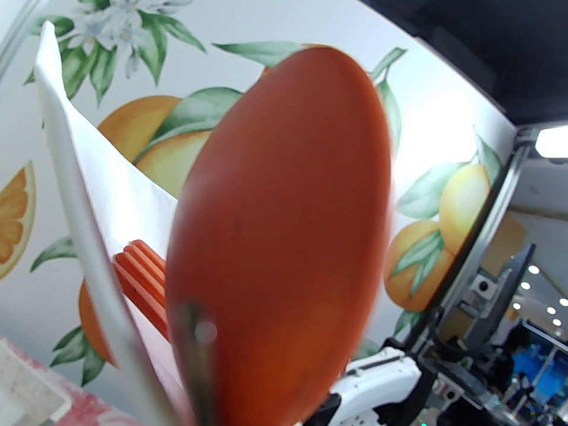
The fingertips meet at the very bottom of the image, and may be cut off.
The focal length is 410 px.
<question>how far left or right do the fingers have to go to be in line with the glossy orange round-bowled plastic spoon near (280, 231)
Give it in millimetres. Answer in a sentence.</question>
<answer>The sideways correction needed to align the end effector with the glossy orange round-bowled plastic spoon near (280, 231) is 13 millimetres to the right.</answer>
